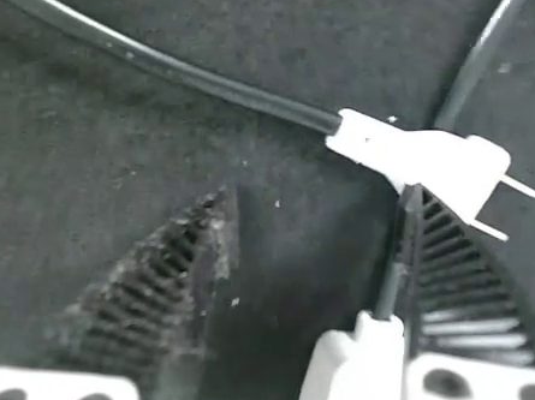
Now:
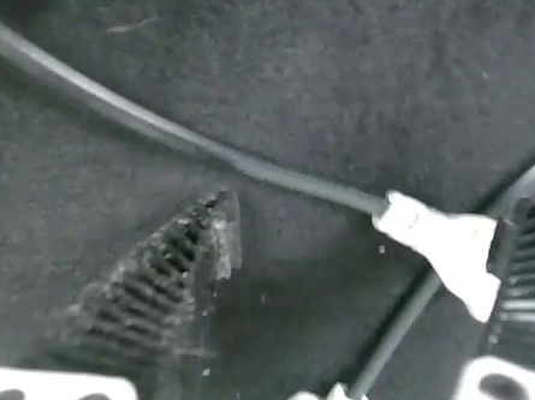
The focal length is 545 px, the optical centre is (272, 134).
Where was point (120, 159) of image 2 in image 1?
[85, 71]
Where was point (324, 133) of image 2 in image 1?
[303, 2]
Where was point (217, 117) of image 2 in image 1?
[181, 2]
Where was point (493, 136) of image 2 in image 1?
out of view
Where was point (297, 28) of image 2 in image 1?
out of view
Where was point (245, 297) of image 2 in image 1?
[259, 210]
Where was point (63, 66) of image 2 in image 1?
out of view
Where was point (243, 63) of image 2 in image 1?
out of view
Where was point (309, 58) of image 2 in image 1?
out of view
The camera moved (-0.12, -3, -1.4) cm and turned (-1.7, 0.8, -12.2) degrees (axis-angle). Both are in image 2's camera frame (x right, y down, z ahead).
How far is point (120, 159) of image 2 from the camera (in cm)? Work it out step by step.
In image 1: (85, 71)
Lens distortion: small
Without the rotation = (85, 71) rotated by (1.7, -0.8, 12.2) degrees = (95, 15)
Parallax in y = 15 - 159 = -144 px
Pixels from centre = 15 - 134 = -119 px
Depth = (focal length * move down - pixels from centre * move ahead) / parallax = (545 * (-3) - (-119) * (-1.4)) / (-144) = (-1635 - 166.6) / (-144) = -1801.6 / (-144) = 12.5 cm
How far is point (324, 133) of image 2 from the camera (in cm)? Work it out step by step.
In image 1: (303, 2)
Lens distortion: small
Without the rotation = (303, 2) rotated by (1.7, -0.8, 12.2) degrees = (325, -6)
Parallax in y = -6 - 133 = -139 px
Pixels from centre = -6 - 134 = -140 px
Depth = (focal length * move down - pixels from centre * move ahead) / parallax = (545 * (-3) - (-140) * (-1.4)) / (-139) = (-1635 - 196) / (-139) = -1831 / (-139) = 13.2 cm
